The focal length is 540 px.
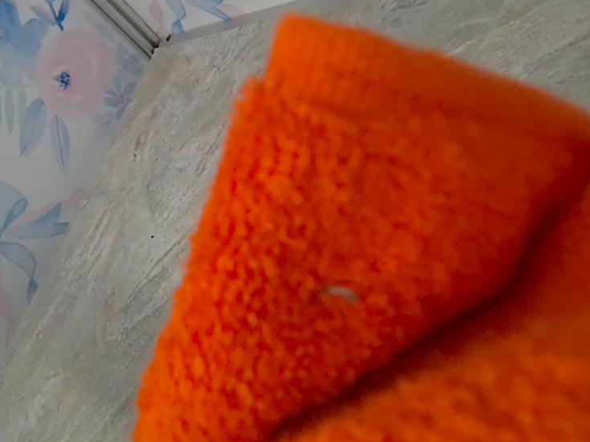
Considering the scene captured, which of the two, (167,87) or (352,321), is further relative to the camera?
(167,87)

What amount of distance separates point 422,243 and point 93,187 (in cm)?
78.7

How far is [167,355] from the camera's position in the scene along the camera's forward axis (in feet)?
0.237

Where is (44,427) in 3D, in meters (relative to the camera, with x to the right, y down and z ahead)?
(-0.295, 0.227, 0.588)

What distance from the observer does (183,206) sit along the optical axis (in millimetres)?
631

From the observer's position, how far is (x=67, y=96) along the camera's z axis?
2.736 ft

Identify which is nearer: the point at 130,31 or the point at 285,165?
the point at 285,165

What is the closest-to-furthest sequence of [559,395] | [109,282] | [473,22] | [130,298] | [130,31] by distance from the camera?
1. [559,395]
2. [473,22]
3. [130,298]
4. [109,282]
5. [130,31]

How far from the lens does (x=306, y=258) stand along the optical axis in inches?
2.65

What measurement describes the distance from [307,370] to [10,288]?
840mm

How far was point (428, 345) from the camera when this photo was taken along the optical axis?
2.68 inches

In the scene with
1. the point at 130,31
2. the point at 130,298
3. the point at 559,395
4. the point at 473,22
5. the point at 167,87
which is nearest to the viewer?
the point at 559,395

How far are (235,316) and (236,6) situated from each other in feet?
2.505

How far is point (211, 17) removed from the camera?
2.676 feet

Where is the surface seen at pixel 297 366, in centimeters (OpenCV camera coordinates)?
(0.0, 1.7, 6.7)

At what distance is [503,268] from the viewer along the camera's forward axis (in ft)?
0.224

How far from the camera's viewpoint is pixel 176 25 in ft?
2.849

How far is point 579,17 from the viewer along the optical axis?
453 millimetres

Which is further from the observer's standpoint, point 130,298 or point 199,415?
point 130,298

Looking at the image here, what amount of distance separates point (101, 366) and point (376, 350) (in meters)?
0.579

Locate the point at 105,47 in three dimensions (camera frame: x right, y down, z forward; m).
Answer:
(-0.320, -0.269, 0.876)

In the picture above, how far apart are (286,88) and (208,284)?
0.025 m
